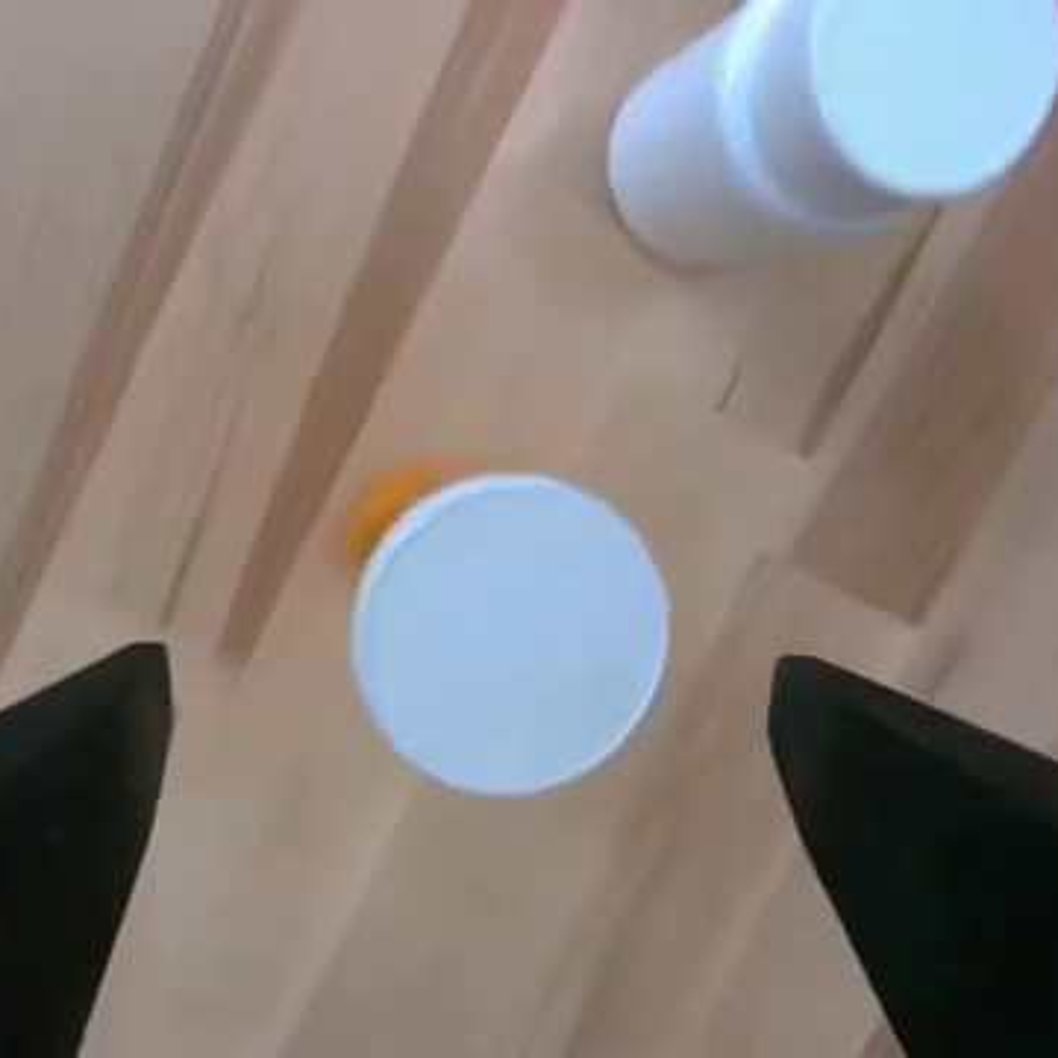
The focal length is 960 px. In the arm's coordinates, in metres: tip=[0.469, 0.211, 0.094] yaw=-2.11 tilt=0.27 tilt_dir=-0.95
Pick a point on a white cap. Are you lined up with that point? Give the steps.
White cap: at (515, 636)
Where the gripper would land: (461, 663)
Error right in the picture ~ 0.007 m
Error up in the picture ~ 0.003 m
Picture right, in the arm's axes = (cos(yaw), sin(yaw)) = (cos(-2.11), sin(-2.11)) = (-0.513, -0.858)
Picture up, in the arm's axes = (-sin(yaw), cos(yaw)) = (0.858, -0.513)
Move = error right * picture right + error up * picture up = 0.007 * (-0.513, -0.858) + 0.003 * (0.858, -0.513) = (-0.001, -0.008) m
Target = tip + move = (0.469, 0.211) + (-0.001, -0.008) = (0.468, 0.203) m
Distance to move = sqrt((-0.001)**2 + (-0.008)**2) = 0.008 m
Lined up (within 0.02 m)? 0.008 < 0.02, so yes
